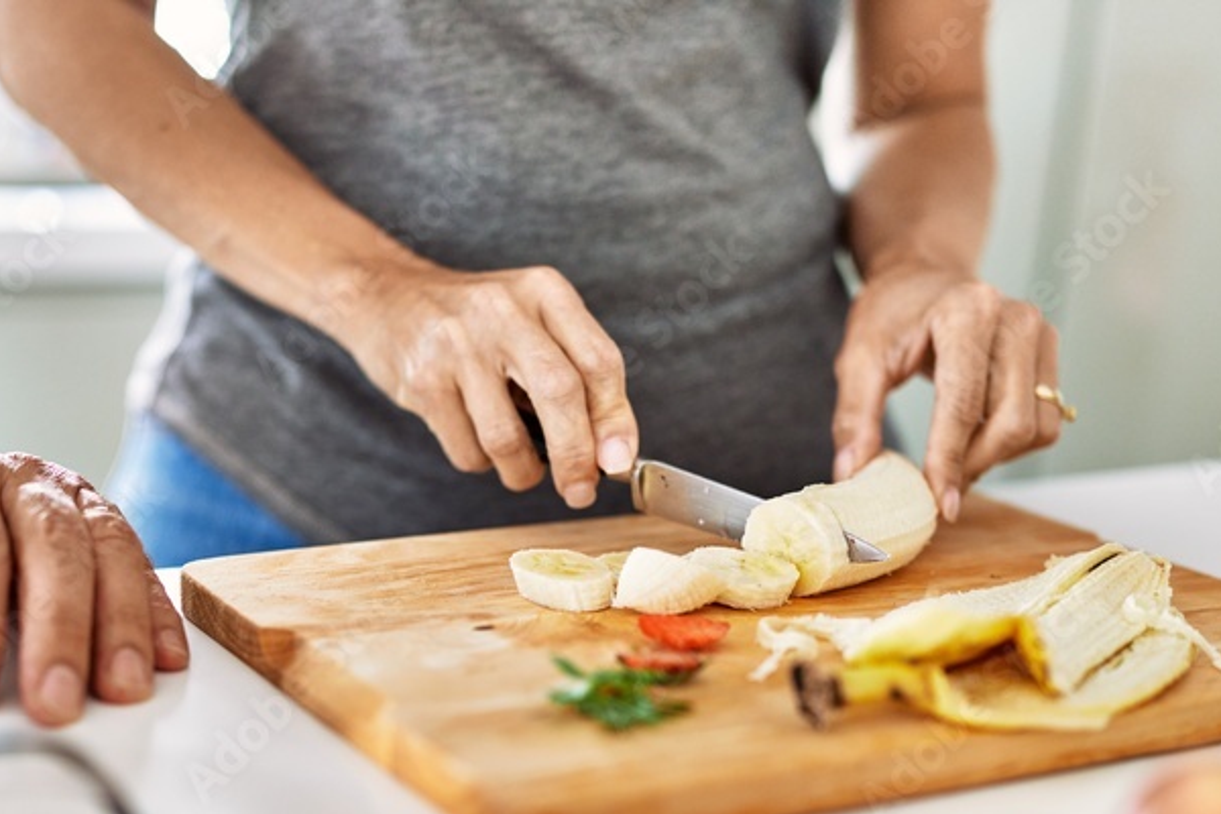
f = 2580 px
> closer one? the point at (x=949, y=98) / the kitchen knife near (x=709, y=503)
kitchen knife near (x=709, y=503)
> distance from camera to the point at (x=646, y=788), in m?
0.722
> The kitchen knife near (x=709, y=503) to the point at (x=908, y=359), how far, in m?
0.143
> Where along the depth axis is the point at (x=908, y=359), counting from the camera, in m?
1.067
